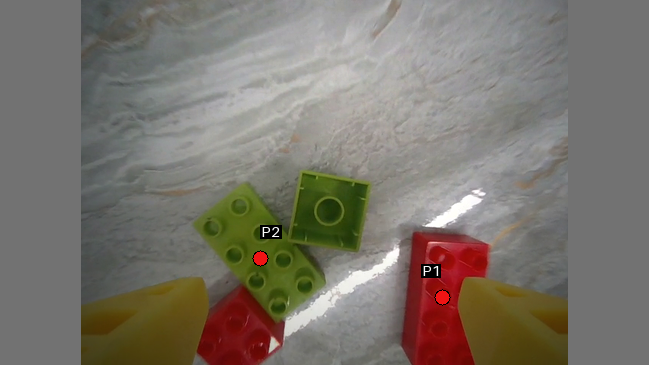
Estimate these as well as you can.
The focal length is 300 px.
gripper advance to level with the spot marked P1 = 0.035 metres
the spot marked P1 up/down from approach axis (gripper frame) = down: 0.038 metres
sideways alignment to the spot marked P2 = left: 0.034 metres
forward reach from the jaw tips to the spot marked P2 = 0.043 metres
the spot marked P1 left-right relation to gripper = right
